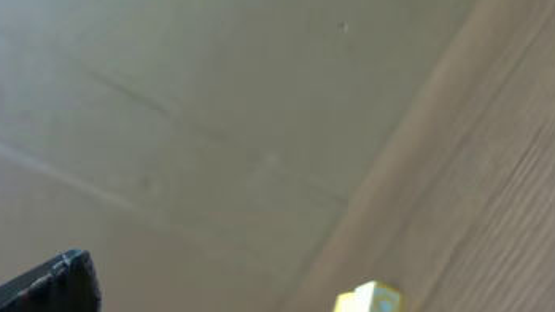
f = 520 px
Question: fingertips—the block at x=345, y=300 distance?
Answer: 39.8 cm away.

